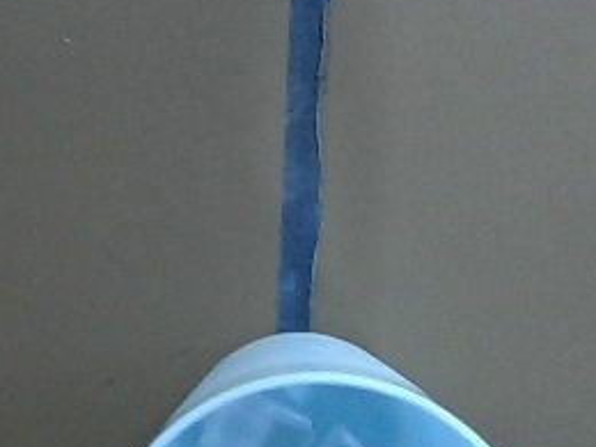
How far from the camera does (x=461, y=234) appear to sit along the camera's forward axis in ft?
0.859

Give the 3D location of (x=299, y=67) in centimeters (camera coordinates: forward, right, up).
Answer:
(25.6, 0.0, 3.8)

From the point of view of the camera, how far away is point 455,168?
260 mm

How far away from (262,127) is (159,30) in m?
0.034

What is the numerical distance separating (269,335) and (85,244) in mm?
50

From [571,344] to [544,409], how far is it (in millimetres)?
17

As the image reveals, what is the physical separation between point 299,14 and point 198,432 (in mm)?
103

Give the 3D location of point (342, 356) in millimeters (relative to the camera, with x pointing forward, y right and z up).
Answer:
(220, 9, -27)

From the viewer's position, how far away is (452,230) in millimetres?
262

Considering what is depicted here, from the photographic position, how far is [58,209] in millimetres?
257

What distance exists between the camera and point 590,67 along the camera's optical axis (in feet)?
0.848

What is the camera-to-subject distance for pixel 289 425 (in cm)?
25.6

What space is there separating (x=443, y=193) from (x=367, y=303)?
3.3 centimetres

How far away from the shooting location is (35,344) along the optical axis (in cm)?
26.1

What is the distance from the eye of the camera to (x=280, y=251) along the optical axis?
26.0cm

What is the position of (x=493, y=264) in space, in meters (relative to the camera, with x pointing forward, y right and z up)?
(0.263, 0.048, -0.010)

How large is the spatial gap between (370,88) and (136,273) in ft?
0.239

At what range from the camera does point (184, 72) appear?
25.5 cm
